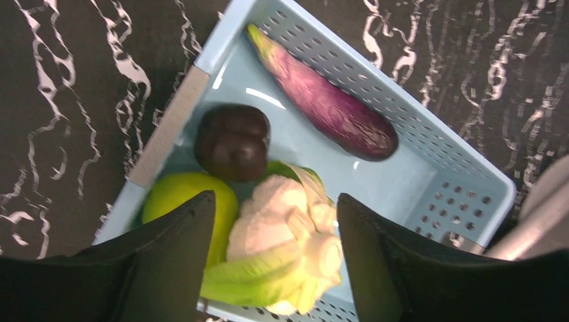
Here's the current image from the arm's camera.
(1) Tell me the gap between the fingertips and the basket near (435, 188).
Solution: 25.8 cm
